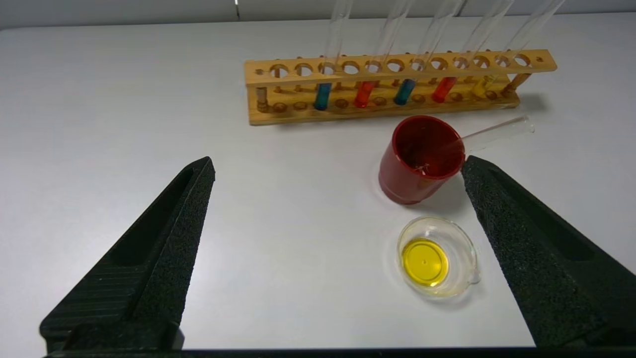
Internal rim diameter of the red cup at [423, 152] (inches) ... 3.0
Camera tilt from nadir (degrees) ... 27
